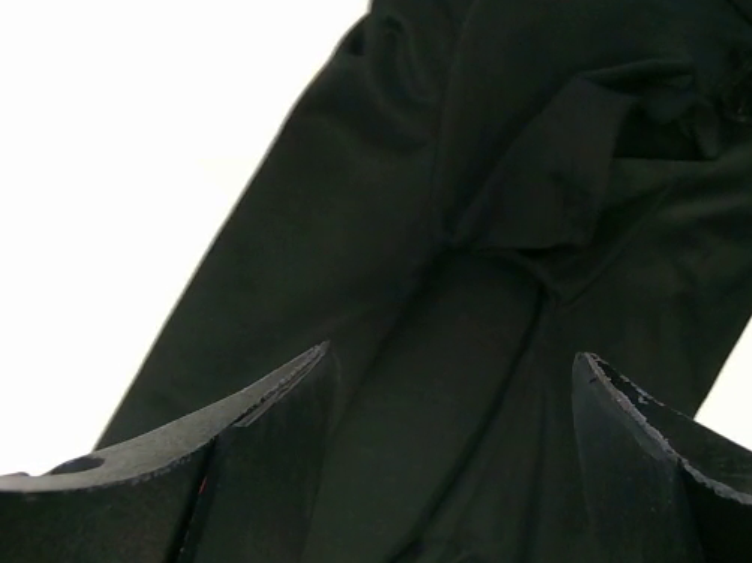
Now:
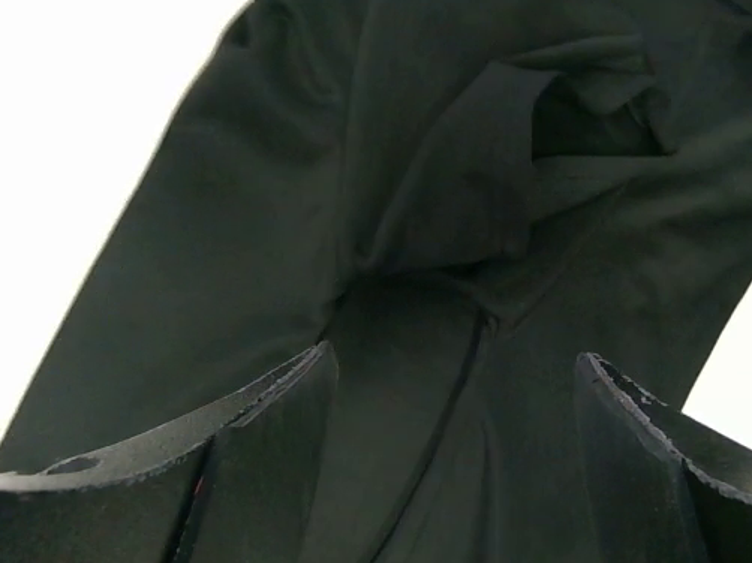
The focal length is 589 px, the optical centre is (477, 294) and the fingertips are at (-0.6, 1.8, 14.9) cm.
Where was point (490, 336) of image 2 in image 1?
[550, 310]
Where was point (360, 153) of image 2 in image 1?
[451, 148]
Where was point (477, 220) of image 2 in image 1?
[548, 208]
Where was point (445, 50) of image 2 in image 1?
[528, 64]
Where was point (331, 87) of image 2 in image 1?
[429, 91]
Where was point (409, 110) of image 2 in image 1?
[494, 113]
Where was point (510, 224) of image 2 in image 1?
[579, 220]
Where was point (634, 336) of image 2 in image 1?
[673, 319]
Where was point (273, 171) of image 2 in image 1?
[375, 159]
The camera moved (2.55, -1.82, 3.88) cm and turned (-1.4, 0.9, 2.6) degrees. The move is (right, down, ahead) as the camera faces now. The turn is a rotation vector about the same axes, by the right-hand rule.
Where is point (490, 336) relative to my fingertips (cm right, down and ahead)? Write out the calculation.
Match in image 1: (550, 310)
Lens distortion: small
Corrected for the turn = (550, 310) rotated by (1.4, -0.9, -2.6) degrees = (541, 292)
Disparity in x = 541 - 490 = 51 px
Pixels from centre = 541 - 477 = 64 px
Depth = (focal length · move right - pixels from centre · move ahead) / disparity = (589 · 2.55 - 64 · 3.88) / 51 = (1501.95 - 248.32) / 51 = 1253.63 / 51 = 24.6 cm
Right of the camera = (x - centre x) · depth / focal length = (490 - 477) · 24.6 / 589 = 0.5 cm
Down from the camera = (y - centre y) · depth / focal length = (336 - 294) · 24.6 / 589 = 1.8 cm
From the fingertips = (right, down, depth) - fingertips = (0.5, 1.8, 24.6) - (-0.6, 1.8, 14.9) = (1.1, 0.0, 9.7) cm
Between the fingers? no
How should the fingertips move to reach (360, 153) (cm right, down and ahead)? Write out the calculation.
Match in image 1: (451, 148)
Lens distortion: small
Corrected for the turn = (451, 148) rotated by (1.4, -0.9, -2.6) degrees = (435, 134)
Disparity in x = 435 - 360 = 75 px
Pixels from centre = 435 - 477 = -42 px
Depth = (focal length · move right - pixels from centre · move ahead) / disparity = (589 · 2.55 - (-42) · 3.88) / 75 = (1501.95 - (-162.96)) / 75 = 1664.91 / 75 = 22.2 cm
Right of the camera = (x - centre x) · depth / focal length = (360 - 477) · 22.2 / 589 = -4.4 cm
Down from the camera = (y - centre y) · depth / focal length = (153 - 294) · 22.2 / 589 = -5.3 cm
From the fingertips = (right, down, depth) - fingertips = (-4.4, -5.3, 22.2) - (-0.6, 1.8, 14.9) = (-3.8, -7.1, 7.3) cm
Between the fingers? no
